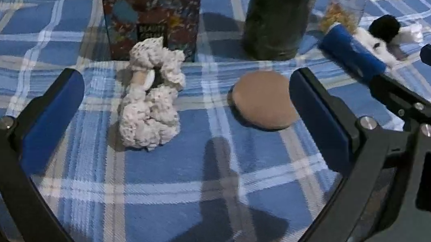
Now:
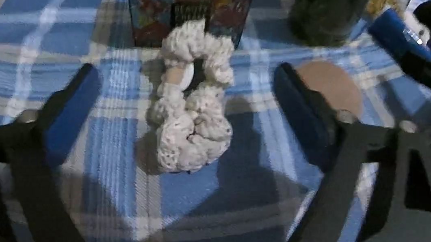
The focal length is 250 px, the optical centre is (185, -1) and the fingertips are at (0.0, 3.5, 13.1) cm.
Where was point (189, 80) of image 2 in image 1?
[151, 82]
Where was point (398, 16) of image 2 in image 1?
[348, 31]
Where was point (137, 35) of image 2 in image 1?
[113, 50]
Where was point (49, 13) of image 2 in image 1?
[45, 34]
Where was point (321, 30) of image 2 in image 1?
[267, 46]
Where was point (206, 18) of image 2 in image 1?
[164, 36]
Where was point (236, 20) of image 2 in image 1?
[188, 38]
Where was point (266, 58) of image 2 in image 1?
[215, 68]
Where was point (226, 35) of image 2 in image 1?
[180, 49]
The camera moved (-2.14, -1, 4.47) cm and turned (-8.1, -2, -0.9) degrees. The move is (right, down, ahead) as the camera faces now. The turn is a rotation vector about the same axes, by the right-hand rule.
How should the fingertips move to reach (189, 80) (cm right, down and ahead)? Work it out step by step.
Same point in image 1: (151, 82)
Lens distortion: small
Corrected for the turn = (151, 82) rotated by (8.1, 2, 0.9) degrees = (160, 44)
Parallax in y = 44 - 80 = -36 px
Pixels from centre = 44 - (-1) = 45 px
Depth = (focal length × move down - pixels from centre × move ahead) / parallax = (250 × (-1) - 45 × 4.47) / (-36) = (-250 - 201.15) / (-36) = -451.15 / (-36) = 12.5 cm
Right of the camera ≈ 0.2 cm
Down from the camera ≈ 4.2 cm
From the fingertips = (right, down, depth) - fingertips = (0.2, 4.2, 12.5) - (0.0, 3.5, 13.1) = (0.2, 0.7, -0.6) cm
If I closed now, would that point be between the fingertips? yes
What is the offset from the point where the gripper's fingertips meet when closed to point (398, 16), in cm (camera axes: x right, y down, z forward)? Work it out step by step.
Same point in image 1: (348, 31)
Lens distortion: too large to triangulate
Depth ≈ 15.8 cm
Right of the camera ≈ 18.5 cm
Down from the camera ≈ 1.5 cm
From the fingertips = (right, down, depth) - fingertips = (18.5, 1.5, 15.8) - (0.0, 3.5, 13.1) = (18.5, -2.0, 2.7) cm
If I closed now, would that point be between the fingertips? no
